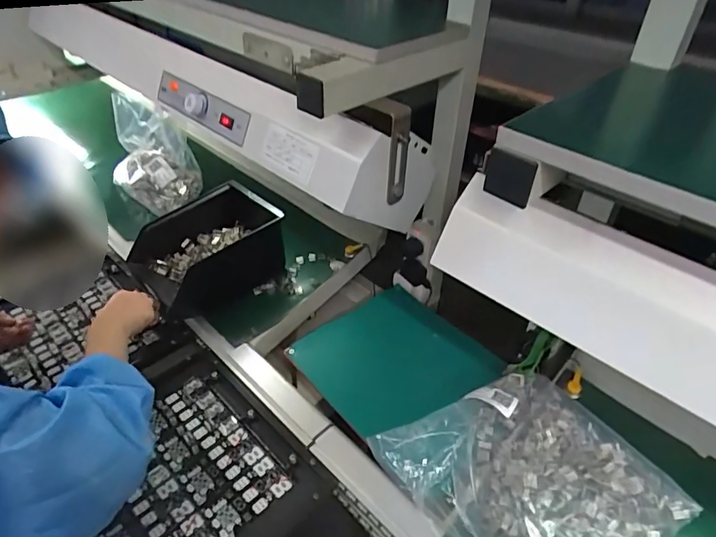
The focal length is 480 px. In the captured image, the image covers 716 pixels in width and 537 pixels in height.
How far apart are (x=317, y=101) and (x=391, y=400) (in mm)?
449

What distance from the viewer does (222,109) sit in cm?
71.7

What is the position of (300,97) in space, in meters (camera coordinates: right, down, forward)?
(-0.065, -0.192, 0.539)

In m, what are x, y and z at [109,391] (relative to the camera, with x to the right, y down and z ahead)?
(-0.270, 0.134, 0.522)

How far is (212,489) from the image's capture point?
1.941 ft

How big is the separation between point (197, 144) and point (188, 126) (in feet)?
0.20

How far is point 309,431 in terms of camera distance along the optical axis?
651 millimetres

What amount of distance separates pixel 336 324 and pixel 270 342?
119 millimetres

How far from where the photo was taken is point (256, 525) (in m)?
0.56

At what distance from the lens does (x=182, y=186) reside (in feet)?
3.45

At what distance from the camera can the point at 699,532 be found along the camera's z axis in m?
0.53

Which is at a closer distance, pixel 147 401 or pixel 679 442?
pixel 147 401

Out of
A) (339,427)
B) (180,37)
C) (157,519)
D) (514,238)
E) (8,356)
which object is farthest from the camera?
(180,37)

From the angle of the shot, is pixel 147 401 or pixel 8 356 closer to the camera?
pixel 147 401

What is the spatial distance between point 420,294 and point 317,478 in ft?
1.31

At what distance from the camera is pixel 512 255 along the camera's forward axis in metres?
0.44

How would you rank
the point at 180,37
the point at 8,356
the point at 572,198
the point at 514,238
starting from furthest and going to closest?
the point at 180,37
the point at 8,356
the point at 572,198
the point at 514,238

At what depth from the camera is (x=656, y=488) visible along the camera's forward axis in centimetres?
55.2

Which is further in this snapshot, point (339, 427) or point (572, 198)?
point (339, 427)

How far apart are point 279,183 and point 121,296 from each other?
44.3 cm

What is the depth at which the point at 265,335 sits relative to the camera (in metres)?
0.80

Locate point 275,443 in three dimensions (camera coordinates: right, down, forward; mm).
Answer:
(-110, 234, 638)

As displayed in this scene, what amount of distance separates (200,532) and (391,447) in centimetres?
24.1
